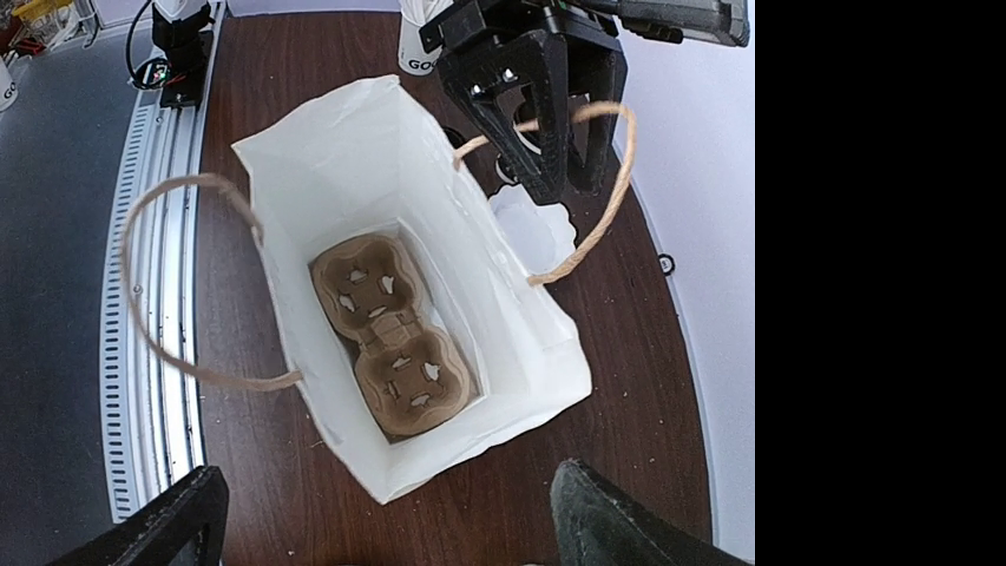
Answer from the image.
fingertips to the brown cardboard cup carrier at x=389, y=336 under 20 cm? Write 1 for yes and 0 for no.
0
